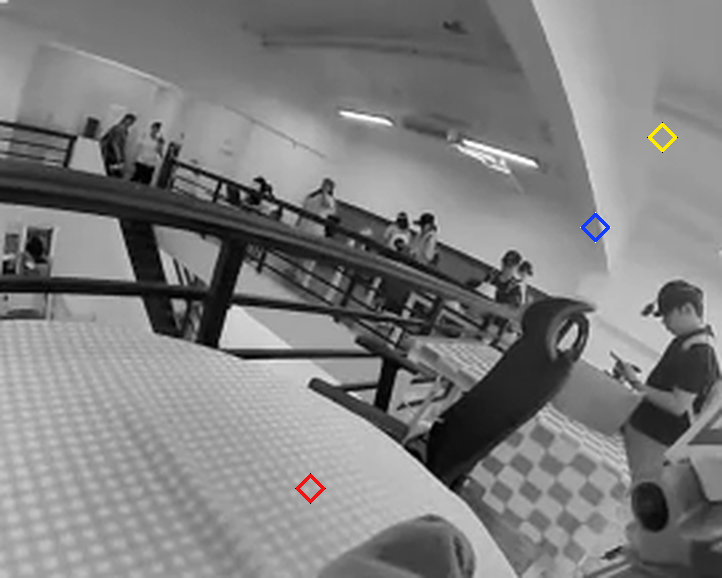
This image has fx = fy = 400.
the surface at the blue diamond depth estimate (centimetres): 429.1
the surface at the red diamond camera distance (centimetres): 44.5
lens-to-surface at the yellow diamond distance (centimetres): 415.4
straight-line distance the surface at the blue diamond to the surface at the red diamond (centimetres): 480.7
